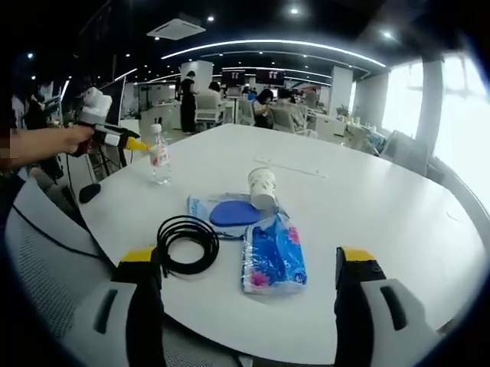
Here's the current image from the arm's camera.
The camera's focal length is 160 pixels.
1. Could a parallel gripper set to 0.1 m close around the white paper cup? (Y/N)
Y
2. Which is closer to the camera if you compare the blue printed tissue pack and the worktop?
The blue printed tissue pack, I think.
3. Measure the white paper cup for me, longest side.
My estimate is 0.101 m.
